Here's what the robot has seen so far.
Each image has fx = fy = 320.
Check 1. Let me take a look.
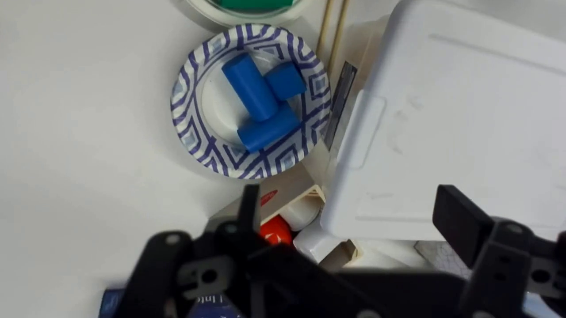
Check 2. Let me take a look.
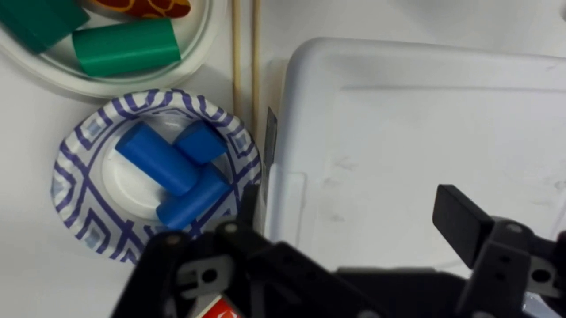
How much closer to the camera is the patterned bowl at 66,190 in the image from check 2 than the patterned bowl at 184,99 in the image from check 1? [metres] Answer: 0.059 m
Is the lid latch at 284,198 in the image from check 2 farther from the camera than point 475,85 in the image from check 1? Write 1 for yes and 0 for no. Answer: 0
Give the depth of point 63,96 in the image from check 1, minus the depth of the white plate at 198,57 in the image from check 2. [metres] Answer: 0.048 m
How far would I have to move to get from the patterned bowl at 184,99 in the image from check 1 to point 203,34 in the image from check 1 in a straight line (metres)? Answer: 0.063 m
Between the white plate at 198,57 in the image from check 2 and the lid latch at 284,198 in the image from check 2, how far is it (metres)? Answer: 0.125 m
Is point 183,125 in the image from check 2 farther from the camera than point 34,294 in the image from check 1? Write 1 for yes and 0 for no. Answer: 0
